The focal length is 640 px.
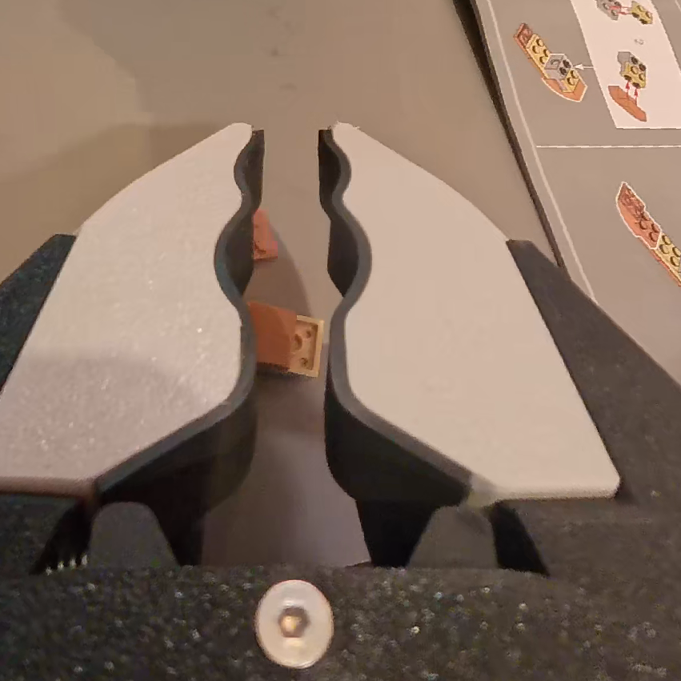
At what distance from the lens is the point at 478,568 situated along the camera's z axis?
0.212ft

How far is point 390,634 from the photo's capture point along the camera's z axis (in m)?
0.06

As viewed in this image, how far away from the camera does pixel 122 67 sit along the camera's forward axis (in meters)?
0.19

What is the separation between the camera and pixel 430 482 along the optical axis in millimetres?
73

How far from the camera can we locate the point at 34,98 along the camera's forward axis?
0.599 feet

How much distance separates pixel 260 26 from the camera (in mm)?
215

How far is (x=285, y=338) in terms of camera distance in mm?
175
